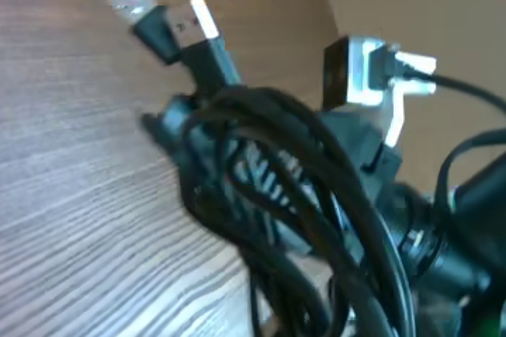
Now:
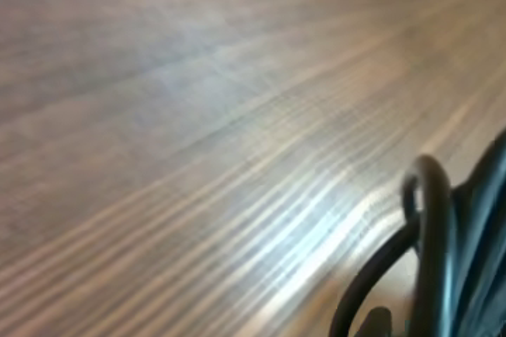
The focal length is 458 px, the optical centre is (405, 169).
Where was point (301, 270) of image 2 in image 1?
out of view
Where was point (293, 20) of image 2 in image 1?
[109, 132]
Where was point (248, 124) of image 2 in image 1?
[57, 217]
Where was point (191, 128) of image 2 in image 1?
out of view
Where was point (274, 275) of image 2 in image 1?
out of view
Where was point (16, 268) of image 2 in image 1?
out of view
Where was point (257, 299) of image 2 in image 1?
out of view
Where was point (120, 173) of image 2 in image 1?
out of view
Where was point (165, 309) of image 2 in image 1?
out of view
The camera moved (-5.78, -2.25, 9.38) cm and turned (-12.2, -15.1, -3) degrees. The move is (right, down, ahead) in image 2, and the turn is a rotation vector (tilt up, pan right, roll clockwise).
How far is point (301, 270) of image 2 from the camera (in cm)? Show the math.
Same point in image 1: out of view, so can't triangulate
Depth ≈ 29.2 cm
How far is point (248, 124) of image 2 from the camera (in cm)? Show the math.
Same point in image 1: (57, 217)
Lens distortion: too large to triangulate
Depth ≈ 26.3 cm
